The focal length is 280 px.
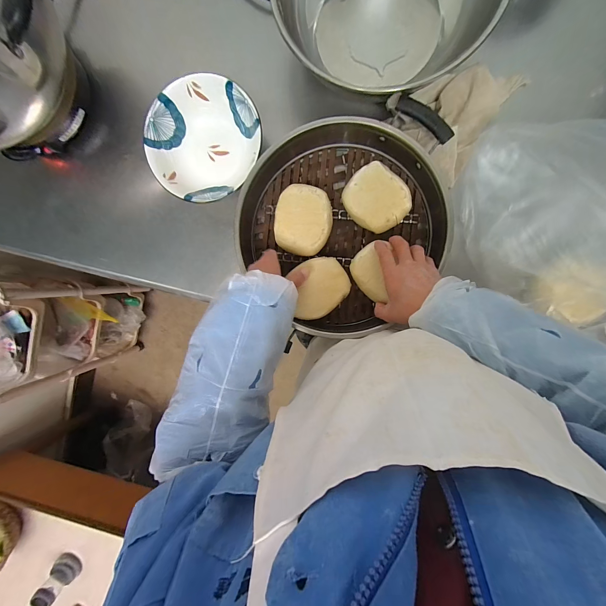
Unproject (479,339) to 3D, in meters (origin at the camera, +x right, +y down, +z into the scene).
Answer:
(0.191, 0.040, 0.303)

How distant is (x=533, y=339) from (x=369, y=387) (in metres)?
0.185

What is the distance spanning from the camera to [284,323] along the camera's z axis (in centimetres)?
37.6

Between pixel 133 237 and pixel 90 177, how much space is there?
144 millimetres

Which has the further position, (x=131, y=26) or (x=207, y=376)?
(x=131, y=26)

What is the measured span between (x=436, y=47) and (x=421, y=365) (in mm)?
545

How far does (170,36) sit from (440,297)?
671 millimetres

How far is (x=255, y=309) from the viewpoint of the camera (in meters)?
0.336

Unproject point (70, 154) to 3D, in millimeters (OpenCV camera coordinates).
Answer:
(-465, -297, 561)

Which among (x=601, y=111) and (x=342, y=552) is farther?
(x=601, y=111)

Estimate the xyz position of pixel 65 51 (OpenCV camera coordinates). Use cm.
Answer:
(-37.2, -39.3, 43.8)

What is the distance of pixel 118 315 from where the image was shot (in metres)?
1.256

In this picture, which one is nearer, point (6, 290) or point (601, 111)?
point (601, 111)

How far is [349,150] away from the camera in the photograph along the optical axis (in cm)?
50.2

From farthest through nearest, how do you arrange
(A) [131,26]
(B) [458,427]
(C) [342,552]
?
(A) [131,26] > (B) [458,427] > (C) [342,552]

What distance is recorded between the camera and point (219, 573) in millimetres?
190

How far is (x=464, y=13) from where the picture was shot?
1.398 feet

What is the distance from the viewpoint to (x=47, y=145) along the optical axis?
52.2 cm

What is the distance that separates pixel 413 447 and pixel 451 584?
0.187 feet

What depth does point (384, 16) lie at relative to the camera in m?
0.478

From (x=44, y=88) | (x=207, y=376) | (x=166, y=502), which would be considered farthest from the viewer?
(x=44, y=88)

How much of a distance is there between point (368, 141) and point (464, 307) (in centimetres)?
34.8

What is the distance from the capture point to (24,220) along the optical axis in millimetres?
598
